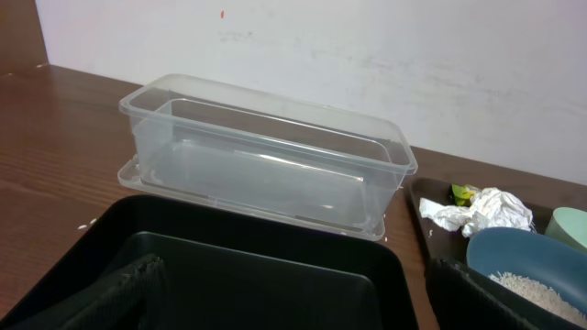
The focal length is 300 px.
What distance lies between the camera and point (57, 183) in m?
0.33

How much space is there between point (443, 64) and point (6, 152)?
664mm

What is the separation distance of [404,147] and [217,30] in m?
0.40

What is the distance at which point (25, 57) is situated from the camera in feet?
1.82

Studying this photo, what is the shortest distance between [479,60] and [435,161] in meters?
0.20

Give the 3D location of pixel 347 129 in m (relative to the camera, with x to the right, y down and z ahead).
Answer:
(0.069, -0.049, 0.404)

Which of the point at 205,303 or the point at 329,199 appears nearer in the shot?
the point at 205,303

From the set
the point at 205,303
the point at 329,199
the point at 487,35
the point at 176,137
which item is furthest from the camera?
the point at 487,35

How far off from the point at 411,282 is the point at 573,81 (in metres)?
0.52

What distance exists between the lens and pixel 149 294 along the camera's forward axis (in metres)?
0.09

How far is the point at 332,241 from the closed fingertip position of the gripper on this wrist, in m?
0.20

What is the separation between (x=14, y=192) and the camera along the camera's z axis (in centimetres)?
30.6

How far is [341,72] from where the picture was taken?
559 millimetres

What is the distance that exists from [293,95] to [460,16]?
31.9 centimetres

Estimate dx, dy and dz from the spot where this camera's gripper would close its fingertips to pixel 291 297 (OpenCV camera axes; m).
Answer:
(-0.003, 0.085, 0.171)

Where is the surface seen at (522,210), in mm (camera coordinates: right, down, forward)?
(299, 59, 390)

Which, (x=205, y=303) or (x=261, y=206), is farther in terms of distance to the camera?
(x=261, y=206)

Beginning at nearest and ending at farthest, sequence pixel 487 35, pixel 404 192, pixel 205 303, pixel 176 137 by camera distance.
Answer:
pixel 205 303 < pixel 176 137 < pixel 404 192 < pixel 487 35

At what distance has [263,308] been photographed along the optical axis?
0.25m

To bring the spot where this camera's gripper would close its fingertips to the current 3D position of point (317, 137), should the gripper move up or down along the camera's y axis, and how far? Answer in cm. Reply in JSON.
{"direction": "up", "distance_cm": 7.4}

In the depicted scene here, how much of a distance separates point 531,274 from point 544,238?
44 millimetres

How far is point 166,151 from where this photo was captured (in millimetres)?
336

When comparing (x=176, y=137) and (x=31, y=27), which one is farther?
(x=31, y=27)

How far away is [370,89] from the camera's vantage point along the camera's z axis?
1.870 ft

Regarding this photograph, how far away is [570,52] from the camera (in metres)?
0.51

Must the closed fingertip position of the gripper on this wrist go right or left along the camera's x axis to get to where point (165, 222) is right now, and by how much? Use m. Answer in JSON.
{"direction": "left", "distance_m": 0.126}

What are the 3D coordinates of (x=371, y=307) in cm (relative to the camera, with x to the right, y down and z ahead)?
(6.9, 13.1, 27.4)
